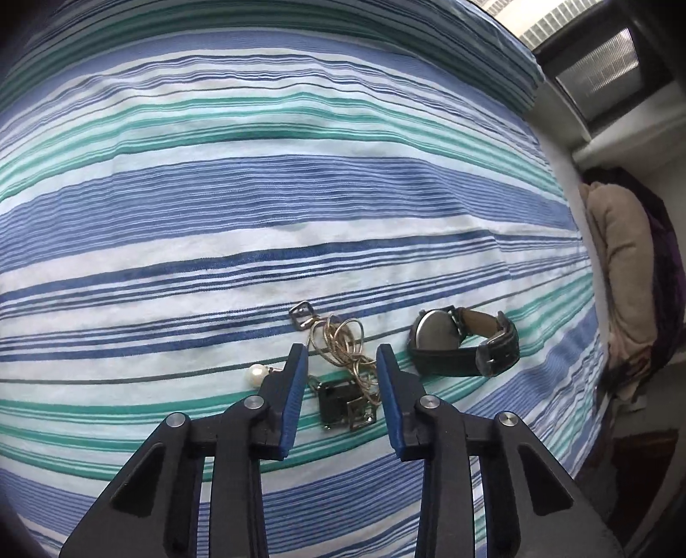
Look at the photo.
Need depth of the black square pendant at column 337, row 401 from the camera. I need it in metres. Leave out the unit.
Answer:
0.131
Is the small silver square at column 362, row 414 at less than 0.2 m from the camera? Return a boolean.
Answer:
true
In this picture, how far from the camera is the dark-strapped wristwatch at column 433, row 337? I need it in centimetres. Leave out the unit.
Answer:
16.0
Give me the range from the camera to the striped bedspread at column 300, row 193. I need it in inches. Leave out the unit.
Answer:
6.1
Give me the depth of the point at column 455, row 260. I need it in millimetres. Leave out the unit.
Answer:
190
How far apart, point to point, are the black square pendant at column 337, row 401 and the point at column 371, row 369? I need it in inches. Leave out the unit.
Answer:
1.1
